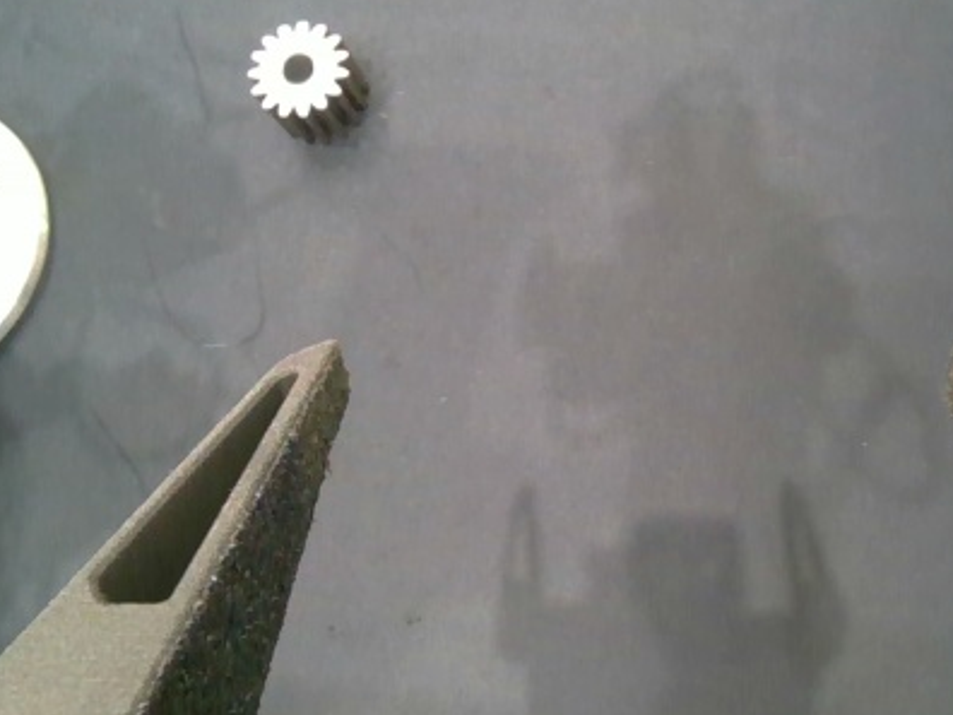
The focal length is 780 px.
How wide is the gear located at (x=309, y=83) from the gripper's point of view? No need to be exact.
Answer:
0.04 metres
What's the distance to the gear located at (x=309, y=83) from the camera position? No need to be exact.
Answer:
0.32 metres
